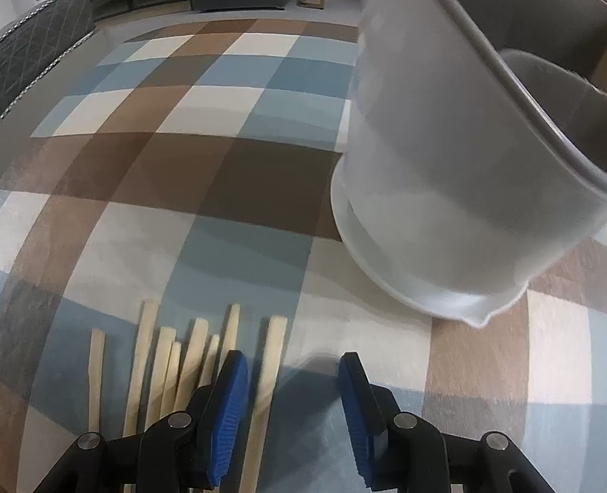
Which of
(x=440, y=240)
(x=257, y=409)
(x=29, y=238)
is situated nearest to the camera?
(x=440, y=240)

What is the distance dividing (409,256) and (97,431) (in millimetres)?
148

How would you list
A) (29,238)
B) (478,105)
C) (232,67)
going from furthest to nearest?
(232,67), (29,238), (478,105)

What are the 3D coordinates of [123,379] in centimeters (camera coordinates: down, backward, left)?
(5.6, -11.1, 7.9)

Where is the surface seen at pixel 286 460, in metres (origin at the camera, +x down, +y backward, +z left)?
(0.082, -0.100, 0.006)

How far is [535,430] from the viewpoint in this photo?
103 mm

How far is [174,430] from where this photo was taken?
0.066m

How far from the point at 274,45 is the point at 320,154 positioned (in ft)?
0.554

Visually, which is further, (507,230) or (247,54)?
(247,54)

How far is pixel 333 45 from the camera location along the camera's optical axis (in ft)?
0.873

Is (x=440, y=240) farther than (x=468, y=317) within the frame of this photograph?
No

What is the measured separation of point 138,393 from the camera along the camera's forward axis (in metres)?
0.107

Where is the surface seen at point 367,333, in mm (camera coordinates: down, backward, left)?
(37, -127, -28)

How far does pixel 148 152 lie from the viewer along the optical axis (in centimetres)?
17.9

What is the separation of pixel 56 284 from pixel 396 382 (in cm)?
17.9

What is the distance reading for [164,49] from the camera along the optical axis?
267 mm

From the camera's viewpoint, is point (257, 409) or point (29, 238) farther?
point (29, 238)

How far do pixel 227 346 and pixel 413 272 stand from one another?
78mm

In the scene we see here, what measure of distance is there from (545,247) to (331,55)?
0.845ft

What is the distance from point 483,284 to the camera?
9.6cm

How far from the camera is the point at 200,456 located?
61mm

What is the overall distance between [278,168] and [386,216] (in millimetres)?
90

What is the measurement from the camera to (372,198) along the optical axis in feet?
0.336
